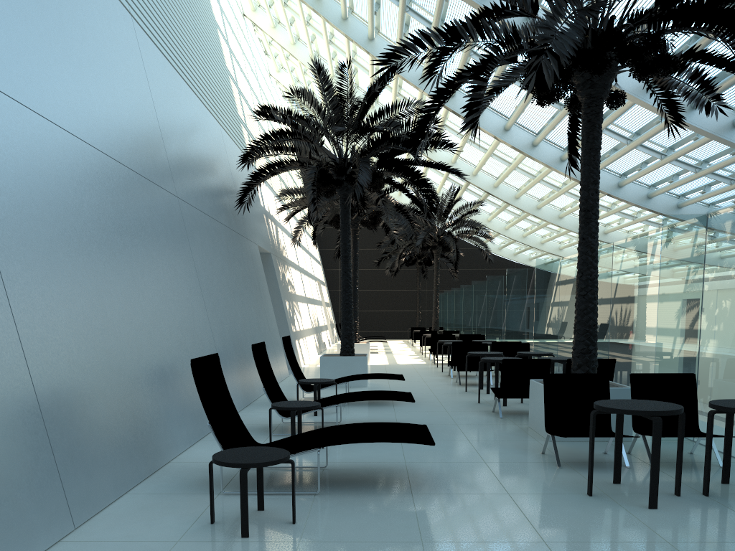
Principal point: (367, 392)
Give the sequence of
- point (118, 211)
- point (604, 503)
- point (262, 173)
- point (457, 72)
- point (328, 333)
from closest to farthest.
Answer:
point (604, 503) → point (118, 211) → point (457, 72) → point (262, 173) → point (328, 333)

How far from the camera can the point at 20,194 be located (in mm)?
4715

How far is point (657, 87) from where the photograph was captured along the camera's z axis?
8.73m

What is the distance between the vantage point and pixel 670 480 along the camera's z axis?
574 cm

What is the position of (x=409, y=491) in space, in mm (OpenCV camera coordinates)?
(361, 860, 5385)

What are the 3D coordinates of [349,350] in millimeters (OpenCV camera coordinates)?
(-397, -900, 13589)

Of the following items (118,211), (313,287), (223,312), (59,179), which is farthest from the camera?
(313,287)

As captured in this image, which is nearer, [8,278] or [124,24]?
[8,278]

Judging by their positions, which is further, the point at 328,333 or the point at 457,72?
the point at 328,333

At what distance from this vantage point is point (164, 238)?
8.01 m

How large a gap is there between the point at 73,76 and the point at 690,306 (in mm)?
7104

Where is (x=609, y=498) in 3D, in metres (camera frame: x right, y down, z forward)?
(2.01, 0.88, 5.18)

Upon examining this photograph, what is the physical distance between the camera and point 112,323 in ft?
19.2

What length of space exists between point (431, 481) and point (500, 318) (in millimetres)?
13603

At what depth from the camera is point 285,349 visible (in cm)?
1033

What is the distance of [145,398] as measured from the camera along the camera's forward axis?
6.22 m

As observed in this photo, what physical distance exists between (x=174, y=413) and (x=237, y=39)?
58.7 ft

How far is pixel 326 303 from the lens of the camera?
34335 mm

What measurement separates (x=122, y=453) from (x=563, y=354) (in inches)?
373

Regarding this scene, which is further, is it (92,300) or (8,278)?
(92,300)

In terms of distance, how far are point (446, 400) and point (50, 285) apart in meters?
7.38

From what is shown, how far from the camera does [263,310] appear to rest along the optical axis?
13971mm

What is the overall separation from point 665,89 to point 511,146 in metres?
10.7
